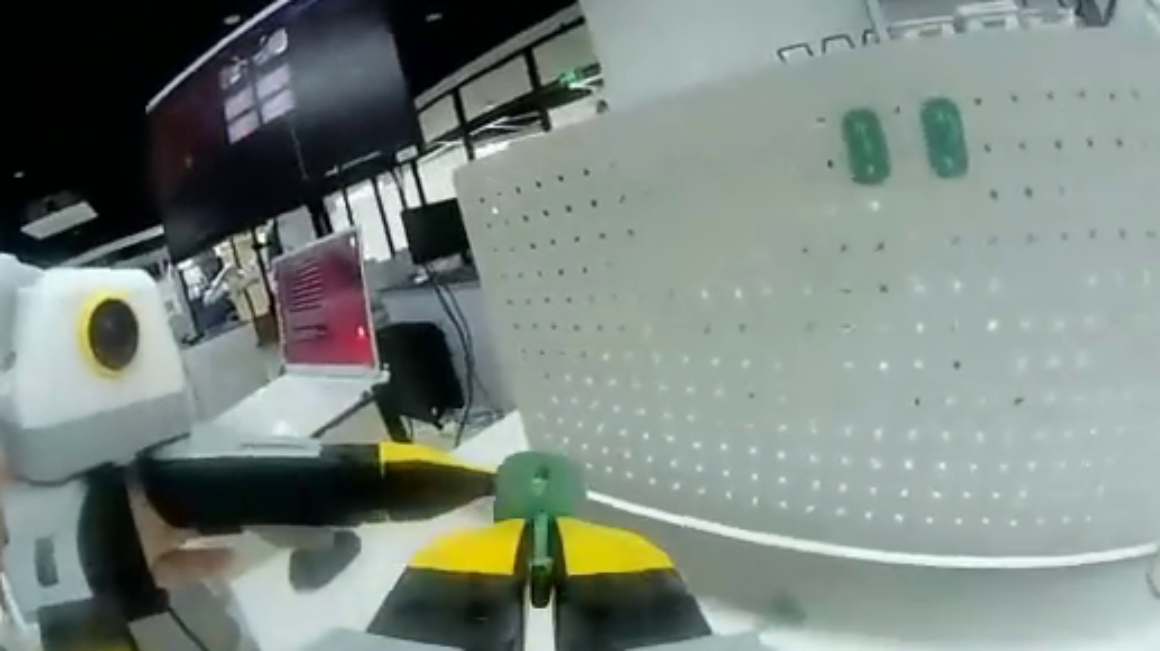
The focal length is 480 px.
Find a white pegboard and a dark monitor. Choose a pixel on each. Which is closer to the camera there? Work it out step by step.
White pegboard: at (912, 369), depth ≈ 22.6 cm
Dark monitor: at (438, 234), depth ≈ 301.7 cm
Depths: 22.6 < 301.7
Closer to the camera: white pegboard
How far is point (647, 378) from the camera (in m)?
0.381
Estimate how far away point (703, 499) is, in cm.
37.9
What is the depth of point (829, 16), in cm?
187.1
